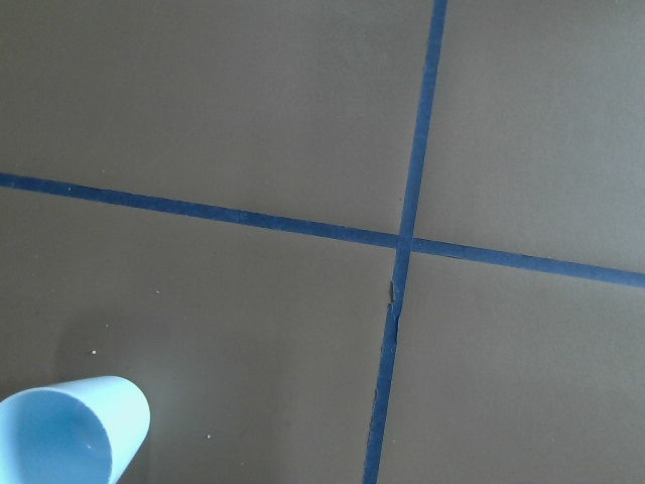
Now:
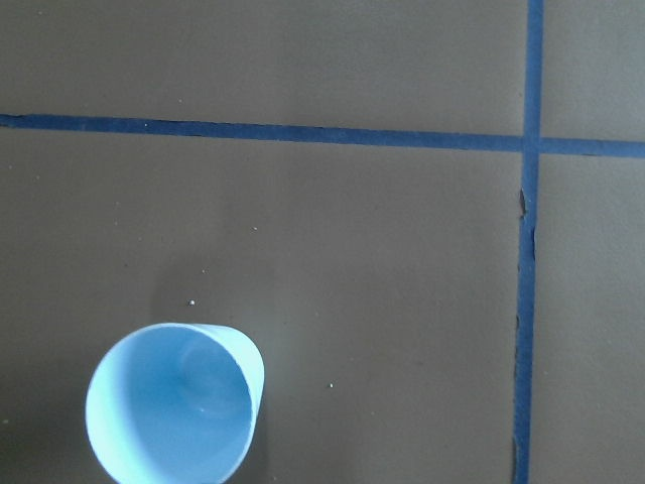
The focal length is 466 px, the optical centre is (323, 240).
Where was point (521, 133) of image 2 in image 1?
[397, 232]
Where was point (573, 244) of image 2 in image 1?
[430, 333]
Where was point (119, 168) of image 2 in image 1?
[41, 225]
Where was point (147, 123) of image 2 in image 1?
[71, 187]
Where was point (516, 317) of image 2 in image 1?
[375, 391]
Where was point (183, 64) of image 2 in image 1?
[109, 137]
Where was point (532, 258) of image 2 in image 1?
[394, 342]
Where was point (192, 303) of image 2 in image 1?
[94, 352]
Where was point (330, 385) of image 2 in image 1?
[207, 436]
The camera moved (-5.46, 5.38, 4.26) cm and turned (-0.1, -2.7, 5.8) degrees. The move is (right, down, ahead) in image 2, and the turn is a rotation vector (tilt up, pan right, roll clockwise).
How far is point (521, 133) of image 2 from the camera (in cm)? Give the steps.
Same point in image 1: (397, 232)
Lens distortion: small
With the camera's turn undone = (397, 232) rotated by (0.1, 2.7, -5.8) degrees = (418, 222)
Shift in x = 418 − 521 = -103 px
Pixels from centre = 418 − 323 = 95 px
Depth = (focal length × move right − pixels from centre × move ahead) ÷ shift = (466 × (-5.46) − 95 × 4.26) ÷ (-103) = (-2544.36 − 404.7) ÷ (-103) = -2949.06 ÷ (-103) = 28.6 cm
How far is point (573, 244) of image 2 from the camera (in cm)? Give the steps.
Same point in image 1: (430, 333)
Lens distortion: small
With the camera's turn undone = (430, 333) rotated by (0.1, 2.7, -5.8) degrees = (462, 321)
Shift in x = 462 − 573 = -111 px
Pixels from centre = 462 − 323 = 139 px
Depth = (focal length × move right − pixels from centre × move ahead) ÷ shift = (466 × (-5.46) − 139 × 4.26) ÷ (-111) = (-2544.36 − 592.14) ÷ (-111) = -3136.5 ÷ (-111) = 28.3 cm
